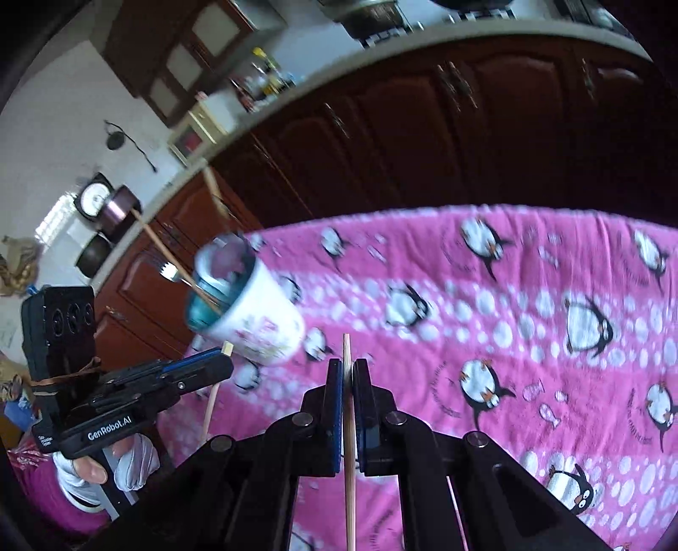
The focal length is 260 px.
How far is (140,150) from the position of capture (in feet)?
3.746

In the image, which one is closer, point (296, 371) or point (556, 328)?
point (556, 328)

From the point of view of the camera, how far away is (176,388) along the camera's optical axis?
137 millimetres

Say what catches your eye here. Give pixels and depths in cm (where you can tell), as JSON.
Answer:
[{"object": "fork", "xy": [170, 271]}, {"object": "white cup", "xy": [259, 322], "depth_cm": 27.2}, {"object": "pink blanket", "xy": [530, 339], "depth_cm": 18.5}]

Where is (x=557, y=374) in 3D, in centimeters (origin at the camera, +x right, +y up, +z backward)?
(17.9, -6.1, -15.6)

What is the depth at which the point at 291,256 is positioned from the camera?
401 millimetres

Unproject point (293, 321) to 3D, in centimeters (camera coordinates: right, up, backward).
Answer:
(-6.1, -2.6, -32.4)

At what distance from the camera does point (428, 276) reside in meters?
0.265

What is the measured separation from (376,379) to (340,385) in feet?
0.500

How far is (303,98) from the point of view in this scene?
69.7 centimetres

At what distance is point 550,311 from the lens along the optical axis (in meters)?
0.179

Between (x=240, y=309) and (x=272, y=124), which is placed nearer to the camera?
(x=240, y=309)

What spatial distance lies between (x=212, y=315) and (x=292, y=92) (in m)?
0.820

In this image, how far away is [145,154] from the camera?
3.871 ft

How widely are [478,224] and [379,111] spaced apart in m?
0.694

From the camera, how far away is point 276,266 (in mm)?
426

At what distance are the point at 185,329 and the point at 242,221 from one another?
658 millimetres

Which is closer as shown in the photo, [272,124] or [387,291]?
[387,291]
